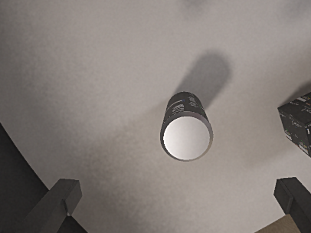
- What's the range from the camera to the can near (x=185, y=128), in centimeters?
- 22.4 centimeters.
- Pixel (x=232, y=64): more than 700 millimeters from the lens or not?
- No.
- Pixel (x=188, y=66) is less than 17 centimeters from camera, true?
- No.
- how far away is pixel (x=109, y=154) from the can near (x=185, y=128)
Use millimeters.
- 202 millimeters.
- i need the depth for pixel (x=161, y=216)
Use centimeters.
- 41.1 centimeters.
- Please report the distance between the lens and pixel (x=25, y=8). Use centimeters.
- 33.9 centimeters.
